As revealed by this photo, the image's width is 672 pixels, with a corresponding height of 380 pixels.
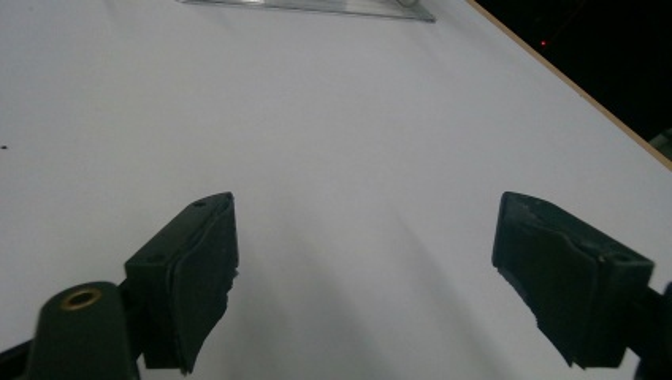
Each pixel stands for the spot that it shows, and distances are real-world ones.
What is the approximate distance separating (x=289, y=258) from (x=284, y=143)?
0.063 meters

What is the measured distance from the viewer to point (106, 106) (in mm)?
150

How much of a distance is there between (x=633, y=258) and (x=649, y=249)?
0.218 meters

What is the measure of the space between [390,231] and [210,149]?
9.0 centimetres

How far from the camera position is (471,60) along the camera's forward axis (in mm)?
314

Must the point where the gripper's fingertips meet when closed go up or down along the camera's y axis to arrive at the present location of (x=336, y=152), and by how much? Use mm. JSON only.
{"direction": "up", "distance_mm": 26}

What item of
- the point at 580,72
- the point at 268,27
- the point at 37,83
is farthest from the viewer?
the point at 580,72

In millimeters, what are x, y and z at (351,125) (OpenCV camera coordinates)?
(9, -36, 197)

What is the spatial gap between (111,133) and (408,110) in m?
0.167

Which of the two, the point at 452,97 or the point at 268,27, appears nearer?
the point at 268,27

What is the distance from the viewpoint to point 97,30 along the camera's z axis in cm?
17.8

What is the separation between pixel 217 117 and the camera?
6.59 inches

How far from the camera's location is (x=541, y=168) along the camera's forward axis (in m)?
0.237

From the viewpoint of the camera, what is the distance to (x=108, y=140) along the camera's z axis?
140 millimetres

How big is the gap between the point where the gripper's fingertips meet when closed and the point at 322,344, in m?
0.049

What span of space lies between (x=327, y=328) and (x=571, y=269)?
8.0 cm

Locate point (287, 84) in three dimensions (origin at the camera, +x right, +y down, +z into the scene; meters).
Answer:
(-0.028, -0.062, 0.202)

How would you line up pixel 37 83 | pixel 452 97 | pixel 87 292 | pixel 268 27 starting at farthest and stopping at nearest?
1. pixel 452 97
2. pixel 268 27
3. pixel 37 83
4. pixel 87 292

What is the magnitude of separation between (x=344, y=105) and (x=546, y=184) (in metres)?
0.143

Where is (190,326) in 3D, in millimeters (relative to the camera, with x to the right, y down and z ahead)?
(-28, 27, 67)

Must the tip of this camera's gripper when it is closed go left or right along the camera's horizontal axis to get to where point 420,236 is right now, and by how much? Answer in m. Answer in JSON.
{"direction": "right", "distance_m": 0.031}

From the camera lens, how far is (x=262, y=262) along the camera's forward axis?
0.424ft

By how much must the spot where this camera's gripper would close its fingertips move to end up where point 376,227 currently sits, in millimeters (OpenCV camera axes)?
(10, 10, 45)

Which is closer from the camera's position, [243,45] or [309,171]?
[309,171]

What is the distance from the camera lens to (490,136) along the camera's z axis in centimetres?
24.0

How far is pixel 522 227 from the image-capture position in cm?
8.3

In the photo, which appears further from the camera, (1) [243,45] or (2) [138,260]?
(1) [243,45]
